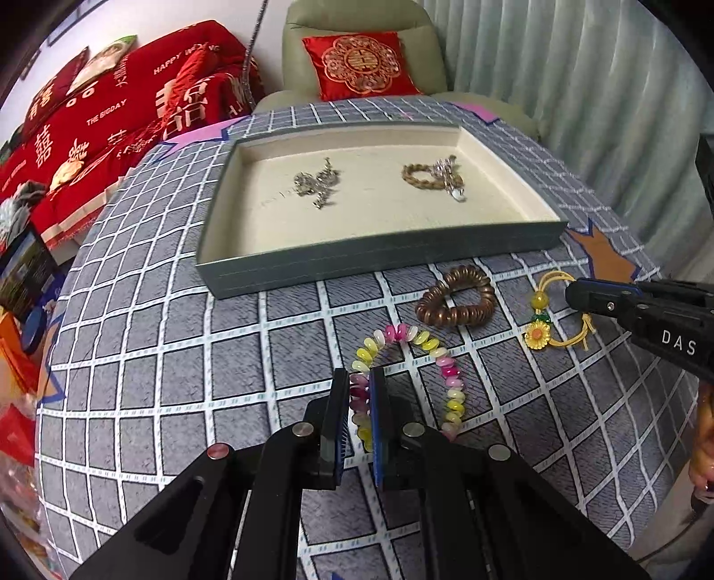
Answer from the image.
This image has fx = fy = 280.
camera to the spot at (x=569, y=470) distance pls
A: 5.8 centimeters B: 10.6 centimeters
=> B: 10.6 centimeters
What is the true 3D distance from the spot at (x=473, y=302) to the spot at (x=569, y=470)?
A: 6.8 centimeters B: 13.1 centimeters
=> B: 13.1 centimeters
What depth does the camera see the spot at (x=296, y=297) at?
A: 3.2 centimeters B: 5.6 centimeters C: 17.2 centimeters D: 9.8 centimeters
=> C: 17.2 centimeters
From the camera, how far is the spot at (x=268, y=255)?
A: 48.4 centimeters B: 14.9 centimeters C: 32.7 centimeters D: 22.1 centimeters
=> B: 14.9 centimeters
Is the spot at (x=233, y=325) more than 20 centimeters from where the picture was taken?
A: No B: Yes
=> A: No
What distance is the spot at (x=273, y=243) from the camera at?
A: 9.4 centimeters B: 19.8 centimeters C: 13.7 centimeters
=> B: 19.8 centimeters
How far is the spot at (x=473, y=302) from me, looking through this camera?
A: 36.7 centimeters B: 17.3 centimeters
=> B: 17.3 centimeters
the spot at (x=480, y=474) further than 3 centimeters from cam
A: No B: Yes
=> B: Yes
